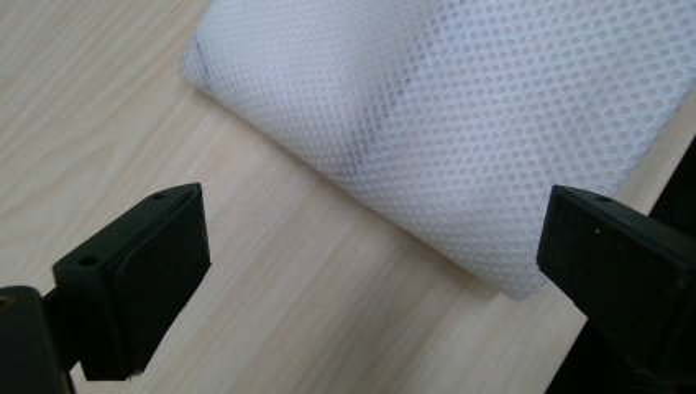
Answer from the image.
Operator: The surface at <337, 227> closer than 0.09 meters to the lens?
Robot: no
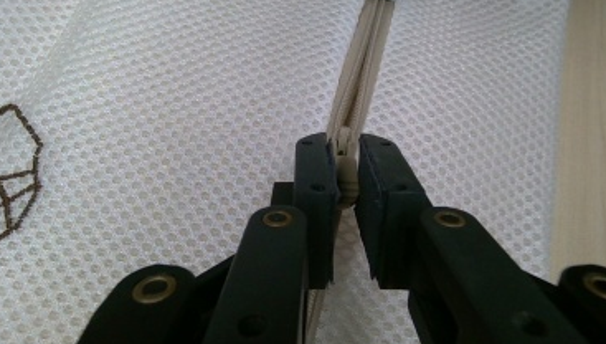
Operator: The surface at <380, 195> closer than 0.03 meters to the lens?
Robot: no
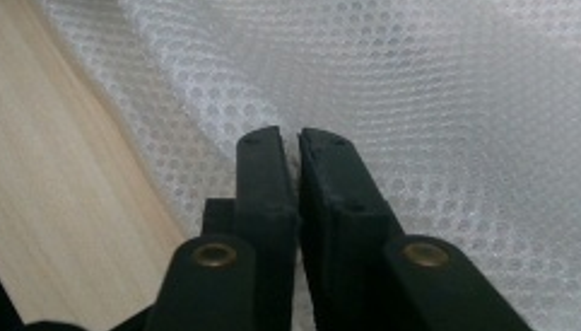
Operator: The surface at <184, 298> closer than 0.1 meters to the lens?
Robot: yes
